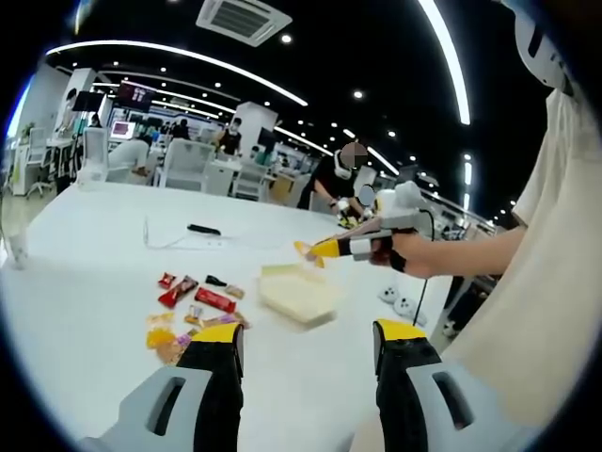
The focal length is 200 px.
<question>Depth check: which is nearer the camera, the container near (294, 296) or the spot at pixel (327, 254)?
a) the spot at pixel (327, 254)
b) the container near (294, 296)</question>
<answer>a</answer>
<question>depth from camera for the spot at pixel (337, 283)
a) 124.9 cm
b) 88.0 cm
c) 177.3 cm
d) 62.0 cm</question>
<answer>d</answer>
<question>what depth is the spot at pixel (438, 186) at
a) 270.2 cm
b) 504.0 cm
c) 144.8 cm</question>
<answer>b</answer>
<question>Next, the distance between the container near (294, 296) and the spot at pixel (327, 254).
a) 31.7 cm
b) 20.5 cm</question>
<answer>b</answer>
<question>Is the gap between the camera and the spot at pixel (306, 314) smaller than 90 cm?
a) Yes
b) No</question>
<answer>a</answer>
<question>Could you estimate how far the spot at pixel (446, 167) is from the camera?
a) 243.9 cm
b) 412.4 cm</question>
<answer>b</answer>
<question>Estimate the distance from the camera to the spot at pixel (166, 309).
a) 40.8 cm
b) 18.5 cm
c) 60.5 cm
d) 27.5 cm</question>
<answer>d</answer>
